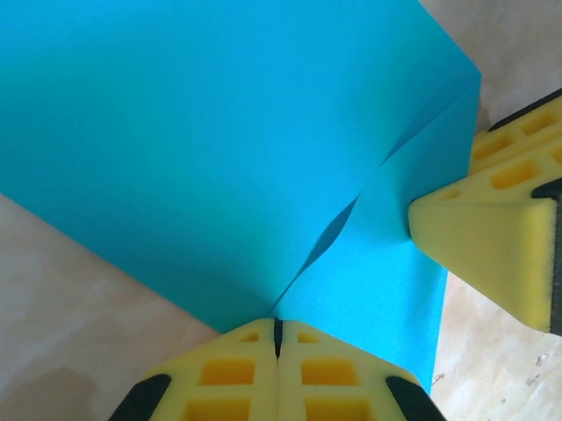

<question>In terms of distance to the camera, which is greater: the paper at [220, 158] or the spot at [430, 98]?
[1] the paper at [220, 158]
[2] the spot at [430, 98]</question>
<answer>[2] the spot at [430, 98]</answer>
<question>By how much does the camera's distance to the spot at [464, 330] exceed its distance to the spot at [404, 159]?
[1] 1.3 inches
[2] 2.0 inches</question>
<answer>[1] 1.3 inches</answer>
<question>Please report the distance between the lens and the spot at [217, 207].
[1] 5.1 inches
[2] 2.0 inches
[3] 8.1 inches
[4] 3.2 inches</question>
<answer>[4] 3.2 inches</answer>
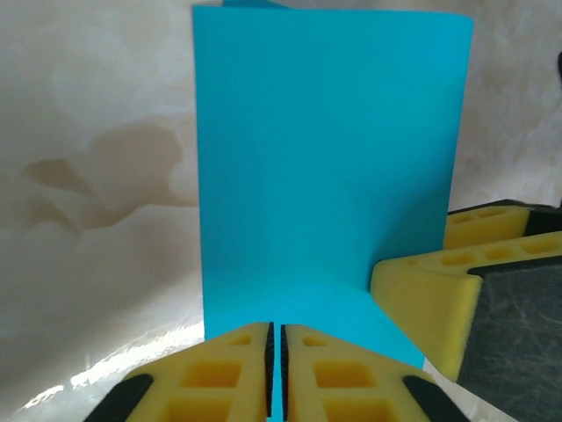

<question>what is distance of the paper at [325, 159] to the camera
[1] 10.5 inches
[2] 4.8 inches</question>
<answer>[2] 4.8 inches</answer>
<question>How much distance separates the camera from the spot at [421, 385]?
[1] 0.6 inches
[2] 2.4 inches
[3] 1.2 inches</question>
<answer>[2] 2.4 inches</answer>
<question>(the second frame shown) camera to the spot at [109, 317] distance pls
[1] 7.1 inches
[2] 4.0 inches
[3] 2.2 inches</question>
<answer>[2] 4.0 inches</answer>
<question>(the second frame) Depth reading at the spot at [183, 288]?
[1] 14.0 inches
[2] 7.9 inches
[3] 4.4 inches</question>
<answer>[3] 4.4 inches</answer>
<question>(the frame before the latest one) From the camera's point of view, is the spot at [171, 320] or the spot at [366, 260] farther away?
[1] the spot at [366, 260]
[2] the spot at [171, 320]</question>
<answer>[1] the spot at [366, 260]</answer>
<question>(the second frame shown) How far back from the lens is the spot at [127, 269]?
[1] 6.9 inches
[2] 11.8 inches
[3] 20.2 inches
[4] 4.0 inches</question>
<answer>[4] 4.0 inches</answer>
